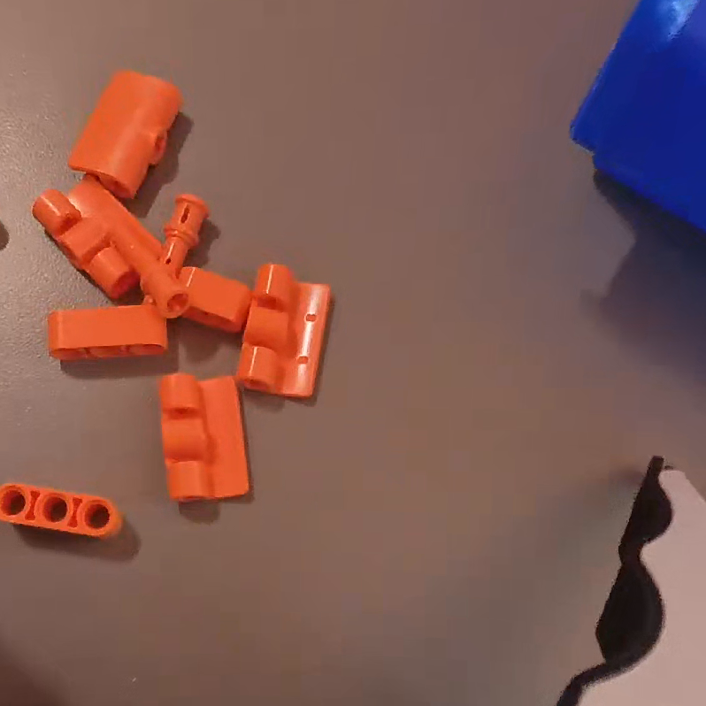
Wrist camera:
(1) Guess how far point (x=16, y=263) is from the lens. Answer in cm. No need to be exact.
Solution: 15 cm
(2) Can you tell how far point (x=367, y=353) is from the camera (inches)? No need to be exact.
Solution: 6 in
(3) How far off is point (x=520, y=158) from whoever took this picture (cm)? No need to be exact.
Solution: 17 cm
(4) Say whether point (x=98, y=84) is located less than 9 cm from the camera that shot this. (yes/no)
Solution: no
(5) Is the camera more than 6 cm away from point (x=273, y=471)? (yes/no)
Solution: yes
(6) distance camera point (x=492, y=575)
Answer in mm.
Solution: 138 mm
